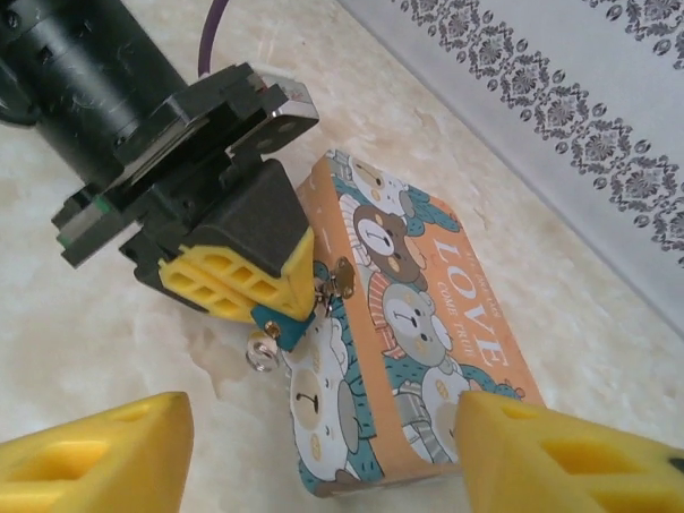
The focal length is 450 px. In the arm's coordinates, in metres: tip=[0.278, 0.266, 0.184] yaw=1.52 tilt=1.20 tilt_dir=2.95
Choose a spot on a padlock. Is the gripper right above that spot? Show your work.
Padlock: at (282, 323)
Where the gripper would land: below the image
Gap right in the image ≈ 0.010 m
Gap up in the image ≈ 0.069 m
Image right, in the arm's axes = (cos(yaw), sin(yaw)) = (cos(1.52), sin(1.52)) = (0.051, 0.999)
Image up, in the arm's axes = (-sin(yaw), cos(yaw)) = (-0.999, 0.051)
Move = gap right × image right + gap up × image up = 0.010 × (0.051, 0.999) + 0.069 × (-0.999, 0.051) = (-0.068, 0.014) m
Goal = tip + move = (0.278, 0.266) + (-0.068, 0.014) = (0.210, 0.280) m
Length of the move = √((-0.068)² + 0.014²) = 0.069 m
Lined up (within 0.02 m)? 0.069 ≥ 0.02, so no
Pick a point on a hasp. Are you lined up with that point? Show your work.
Hasp: at (342, 278)
Where the gripper would land: below the image
Gap right in the image ≈ 0.039 m
Gap up in the image ≈ 0.101 m
Image right, in the arm's axes = (cos(yaw), sin(yaw)) = (cos(1.52), sin(1.52)) = (0.051, 0.999)
Image up, in the arm's axes = (-sin(yaw), cos(yaw)) = (-0.999, 0.051)
Move = gap right × image right + gap up × image up = 0.039 × (0.051, 0.999) + 0.101 × (-0.999, 0.051) = (-0.099, 0.044) m
Goal = tip + move = (0.278, 0.266) + (-0.099, 0.044) = (0.179, 0.310) m
Length of the move = √((-0.099)² + 0.044²) = 0.108 m
Lined up (within 0.02 m)? 0.108 ≥ 0.02, so no
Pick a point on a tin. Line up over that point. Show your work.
Tin: at (435, 343)
Where the gripper would land: below the image
Gap right in the image ≈ 0.089 m
Gap up in the image ≈ 0.075 m
Image right, in the arm's axes = (cos(yaw), sin(yaw)) = (cos(1.52), sin(1.52)) = (0.051, 0.999)
Image up, in the arm's axes = (-sin(yaw), cos(yaw)) = (-0.999, 0.051)
Move = gap right × image right + gap up × image up = 0.089 × (0.051, 0.999) + 0.075 × (-0.999, 0.051) = (-0.070, 0.093) m
Goal = tip + move = (0.278, 0.266) + (-0.070, 0.093) = (0.208, 0.359) m
Length of the move = √((-0.070)² + 0.093²) = 0.116 m
Lined up to begin with (within 0.02 m)? 0.116 ≥ 0.02, so no
